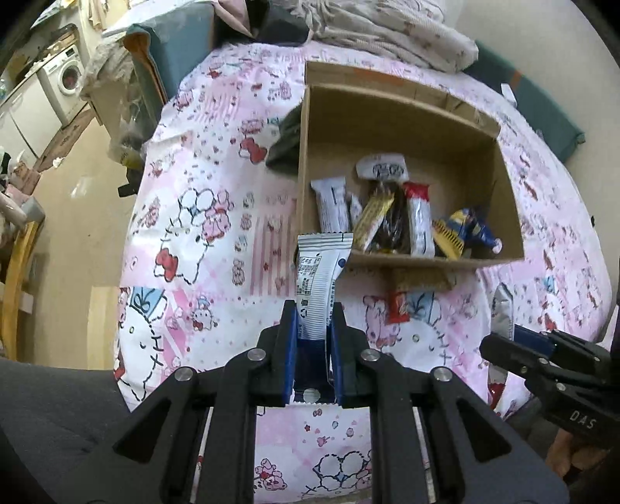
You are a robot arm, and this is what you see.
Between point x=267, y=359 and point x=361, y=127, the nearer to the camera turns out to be point x=267, y=359.
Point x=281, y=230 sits 288 millimeters from the camera.
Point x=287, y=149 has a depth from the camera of 313 millimeters.
